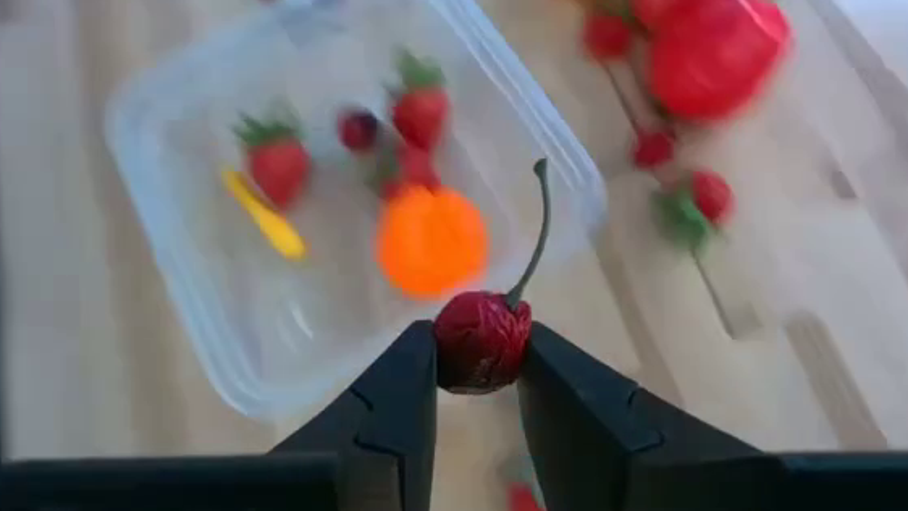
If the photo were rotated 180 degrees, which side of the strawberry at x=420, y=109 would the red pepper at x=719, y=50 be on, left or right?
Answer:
Left
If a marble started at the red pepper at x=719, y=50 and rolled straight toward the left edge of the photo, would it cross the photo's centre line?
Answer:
Yes
